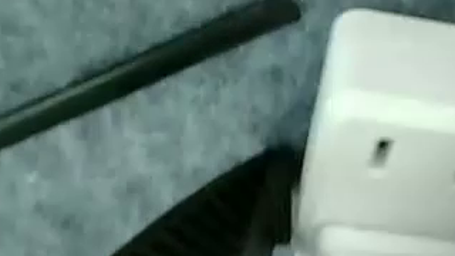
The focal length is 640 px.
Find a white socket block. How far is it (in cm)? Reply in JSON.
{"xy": [428, 125], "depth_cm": 8.0}
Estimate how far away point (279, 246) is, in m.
0.125
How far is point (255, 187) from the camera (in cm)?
11.0
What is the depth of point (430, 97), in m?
0.081
